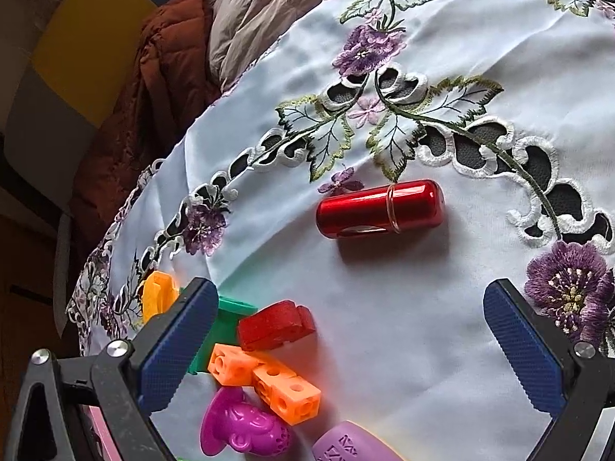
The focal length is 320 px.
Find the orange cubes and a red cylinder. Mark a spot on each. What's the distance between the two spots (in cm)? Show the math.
Orange cubes: pixel (263, 382), depth ≈ 14.9 cm
Red cylinder: pixel (381, 210), depth ≈ 16.2 cm
Difference in the image plane ≈ 11.6 cm
Depth difference = 16.2 − 14.9 = 1.3 cm
Distance = √(difference in the image plane² + depth difference²) = √(11.6² + 1.3²) = 11.7 cm
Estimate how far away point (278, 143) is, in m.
0.254
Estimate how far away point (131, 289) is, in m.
0.285
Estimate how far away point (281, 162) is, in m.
0.242
